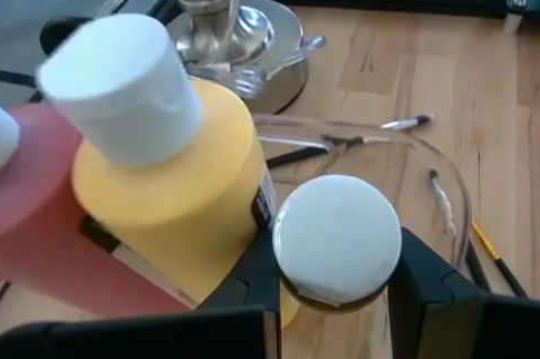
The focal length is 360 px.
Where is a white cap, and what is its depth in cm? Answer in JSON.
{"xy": [112, 78], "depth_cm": 6.5}
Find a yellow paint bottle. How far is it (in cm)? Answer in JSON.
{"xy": [173, 182], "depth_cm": 8.0}
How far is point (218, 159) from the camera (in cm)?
8.3
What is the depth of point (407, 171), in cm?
24.1
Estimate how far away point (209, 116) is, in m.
0.087
